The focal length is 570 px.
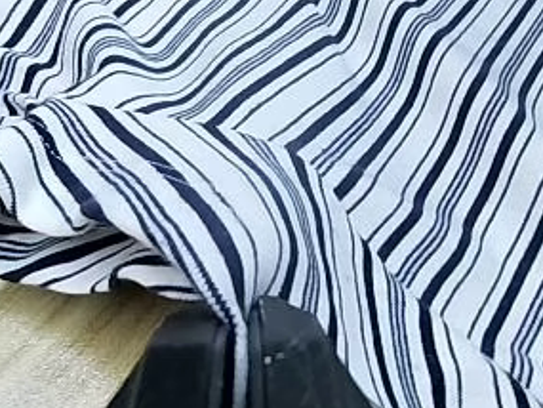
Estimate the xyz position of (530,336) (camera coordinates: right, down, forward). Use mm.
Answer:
(65, 33, 142)

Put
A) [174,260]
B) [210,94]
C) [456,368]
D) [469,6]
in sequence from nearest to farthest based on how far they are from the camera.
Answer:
[174,260] → [456,368] → [210,94] → [469,6]

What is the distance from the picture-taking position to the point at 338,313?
121 millimetres

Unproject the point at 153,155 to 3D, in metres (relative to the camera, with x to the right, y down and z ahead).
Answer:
(-0.025, -0.010, 0.122)

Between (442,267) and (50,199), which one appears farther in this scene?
(442,267)

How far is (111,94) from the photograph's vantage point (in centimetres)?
16.2

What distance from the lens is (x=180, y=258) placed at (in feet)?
0.313

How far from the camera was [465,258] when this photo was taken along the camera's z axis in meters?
0.153

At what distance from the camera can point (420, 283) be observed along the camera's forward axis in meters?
0.145

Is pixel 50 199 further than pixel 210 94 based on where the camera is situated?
No

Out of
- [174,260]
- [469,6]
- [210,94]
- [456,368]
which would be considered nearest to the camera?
[174,260]

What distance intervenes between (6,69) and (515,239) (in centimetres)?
15.2

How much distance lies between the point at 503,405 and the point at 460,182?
0.069 meters

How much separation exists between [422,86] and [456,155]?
0.031 meters

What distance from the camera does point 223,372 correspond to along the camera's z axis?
0.071 meters

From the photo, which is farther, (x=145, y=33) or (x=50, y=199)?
(x=145, y=33)

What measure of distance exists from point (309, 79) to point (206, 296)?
0.118 metres

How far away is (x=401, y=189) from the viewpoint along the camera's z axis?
16.4 centimetres

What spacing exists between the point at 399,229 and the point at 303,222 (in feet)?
0.125

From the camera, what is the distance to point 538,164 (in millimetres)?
185

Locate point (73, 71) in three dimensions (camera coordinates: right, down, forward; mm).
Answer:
(-58, -38, 175)

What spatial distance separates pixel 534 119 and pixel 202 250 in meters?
0.147

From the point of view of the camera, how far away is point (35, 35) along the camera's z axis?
18.4cm
